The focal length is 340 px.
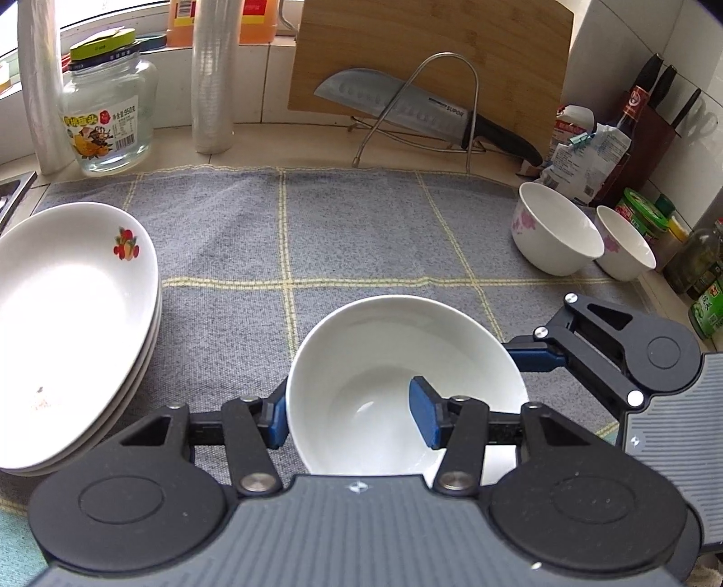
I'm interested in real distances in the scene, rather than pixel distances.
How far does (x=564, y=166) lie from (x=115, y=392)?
22.34 inches

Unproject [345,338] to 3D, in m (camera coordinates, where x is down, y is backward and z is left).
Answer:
(0.016, -0.156, 0.006)

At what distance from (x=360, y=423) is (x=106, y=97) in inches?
13.64

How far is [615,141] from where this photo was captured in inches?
14.18

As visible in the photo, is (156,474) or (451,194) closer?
(156,474)

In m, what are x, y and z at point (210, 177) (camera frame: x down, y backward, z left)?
(-0.117, -0.277, 0.136)

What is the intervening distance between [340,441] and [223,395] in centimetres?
7.4

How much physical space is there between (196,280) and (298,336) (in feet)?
0.265

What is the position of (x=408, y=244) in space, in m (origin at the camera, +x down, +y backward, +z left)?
(-0.049, -0.281, -0.043)

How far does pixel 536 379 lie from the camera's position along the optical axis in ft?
0.748

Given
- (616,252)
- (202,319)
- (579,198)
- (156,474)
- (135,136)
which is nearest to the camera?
(156,474)

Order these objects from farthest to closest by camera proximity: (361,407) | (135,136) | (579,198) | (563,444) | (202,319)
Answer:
(579,198) > (135,136) > (202,319) > (361,407) > (563,444)

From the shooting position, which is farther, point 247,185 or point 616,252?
point 616,252

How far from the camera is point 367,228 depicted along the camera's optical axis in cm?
28.3

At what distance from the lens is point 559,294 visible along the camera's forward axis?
0.295m

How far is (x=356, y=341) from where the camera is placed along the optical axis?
0.523 feet

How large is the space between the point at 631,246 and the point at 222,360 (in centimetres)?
51.1

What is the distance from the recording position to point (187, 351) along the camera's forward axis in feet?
0.592

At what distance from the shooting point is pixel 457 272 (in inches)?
10.88

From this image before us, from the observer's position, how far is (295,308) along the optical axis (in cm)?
22.0

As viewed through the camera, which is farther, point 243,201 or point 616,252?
point 616,252

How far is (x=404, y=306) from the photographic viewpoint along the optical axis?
162mm
